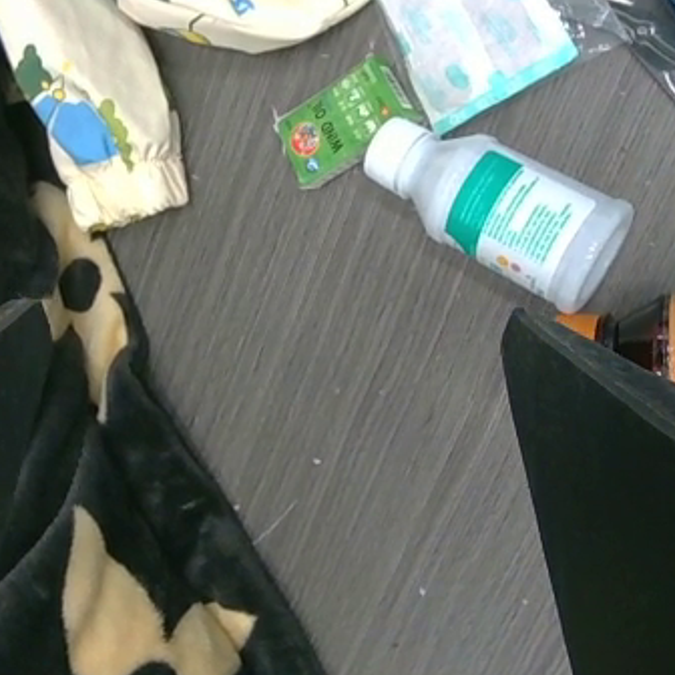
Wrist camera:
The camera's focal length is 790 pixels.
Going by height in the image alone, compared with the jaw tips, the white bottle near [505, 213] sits higher.
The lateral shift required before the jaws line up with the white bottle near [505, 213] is 0.08 m to the right.
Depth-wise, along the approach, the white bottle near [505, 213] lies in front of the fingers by 0.10 m.
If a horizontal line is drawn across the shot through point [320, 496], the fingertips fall above it.
